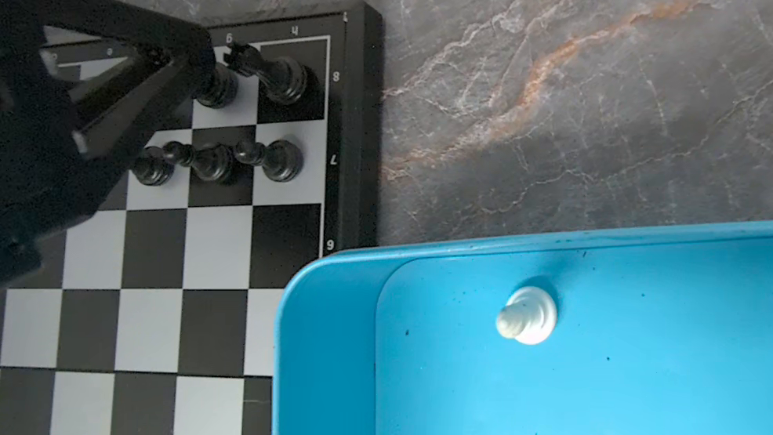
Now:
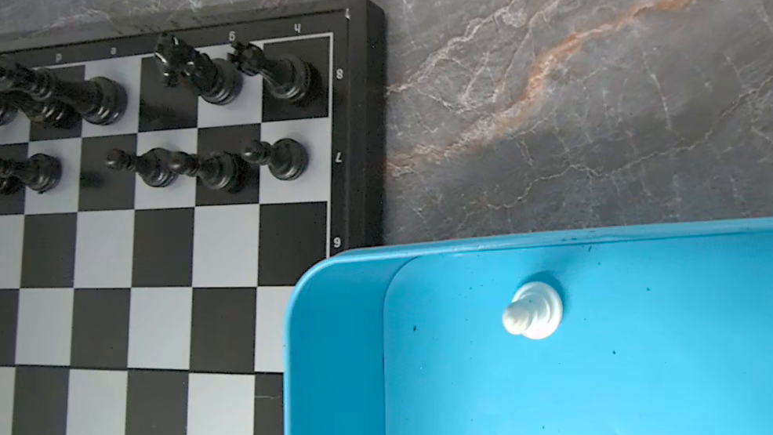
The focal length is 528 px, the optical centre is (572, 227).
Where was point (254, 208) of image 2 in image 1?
[247, 209]
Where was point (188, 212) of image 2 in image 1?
[180, 214]
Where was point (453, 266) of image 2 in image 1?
[447, 270]
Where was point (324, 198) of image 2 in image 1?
[318, 201]
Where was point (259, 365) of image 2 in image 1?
[248, 369]
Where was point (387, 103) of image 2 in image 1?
[383, 107]
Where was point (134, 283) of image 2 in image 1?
[124, 284]
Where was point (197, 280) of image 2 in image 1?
[188, 282]
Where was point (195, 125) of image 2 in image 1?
[190, 126]
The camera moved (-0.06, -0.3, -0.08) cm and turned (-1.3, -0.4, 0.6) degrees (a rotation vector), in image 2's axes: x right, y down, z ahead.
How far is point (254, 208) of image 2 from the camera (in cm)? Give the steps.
Same point in image 1: (247, 209)
Lens distortion: small
Without the rotation = (247, 209) rotated by (1.3, 0.4, -0.6) degrees = (252, 200)
Shift in y = 200 - 208 = -8 px, too small to triangulate
Depth by eye ≈ 21.6 cm
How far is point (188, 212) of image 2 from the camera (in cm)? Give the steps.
Same point in image 1: (180, 214)
Lens distortion: small
Without the rotation = (180, 214) rotated by (1.3, 0.4, -0.6) degrees = (185, 206)
Shift in y = 206 - 212 = -6 px, too small to triangulate
Depth by eye ≈ 22.2 cm
